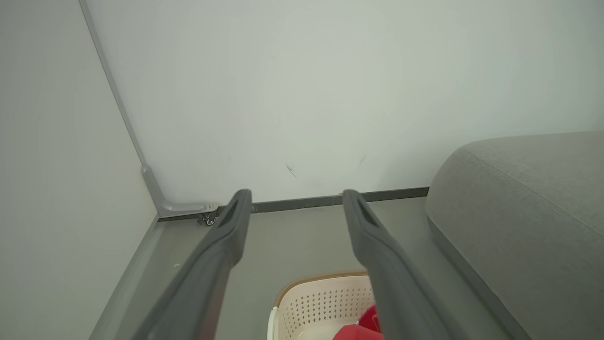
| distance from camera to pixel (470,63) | 71 centimetres |
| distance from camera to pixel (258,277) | 67 centimetres |
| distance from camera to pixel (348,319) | 53 centimetres |
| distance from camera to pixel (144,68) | 65 centimetres |
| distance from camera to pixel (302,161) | 84 centimetres |
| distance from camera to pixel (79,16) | 54 centimetres |
